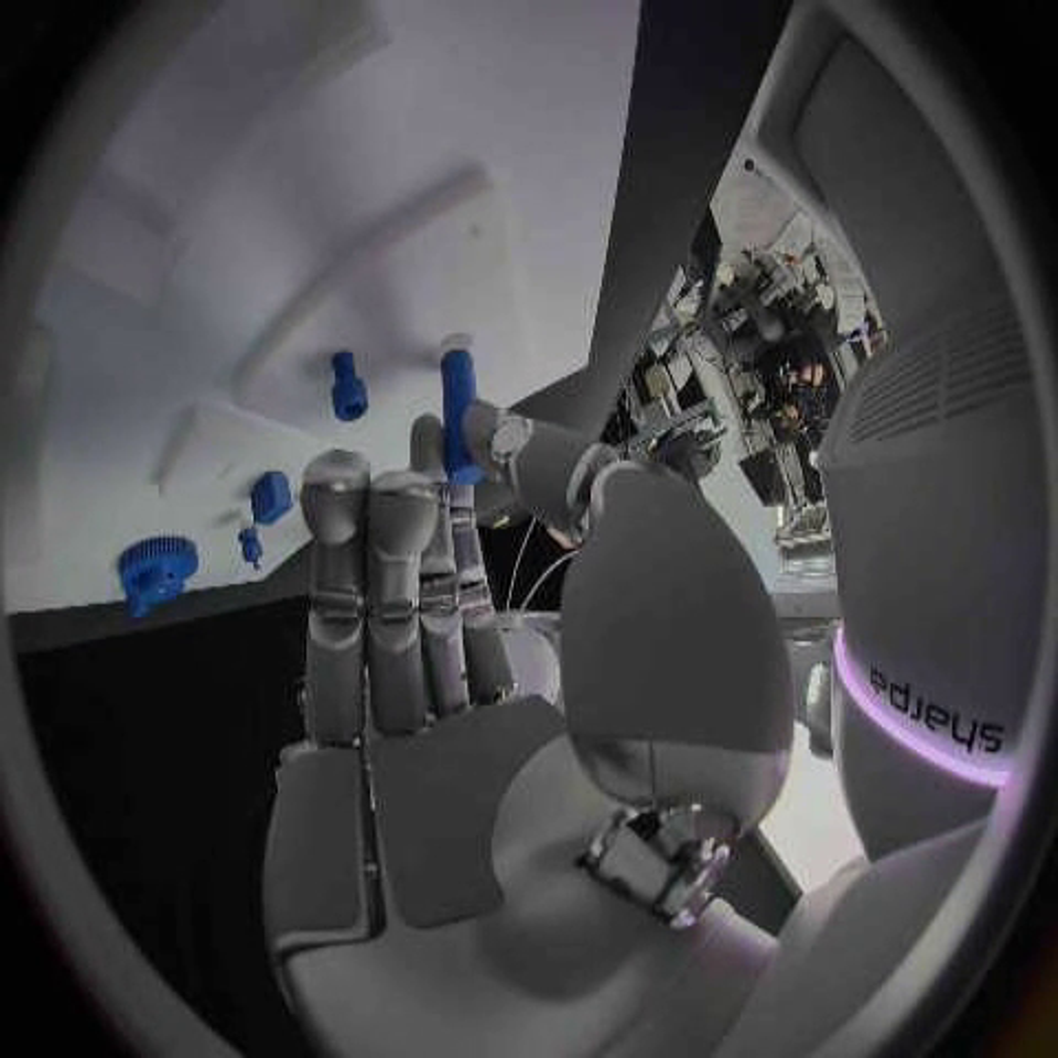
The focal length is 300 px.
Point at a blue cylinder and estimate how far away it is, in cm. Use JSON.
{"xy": [347, 395], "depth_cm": 9.1}
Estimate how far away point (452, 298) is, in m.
0.10
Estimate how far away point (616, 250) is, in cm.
12.1
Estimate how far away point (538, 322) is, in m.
0.15
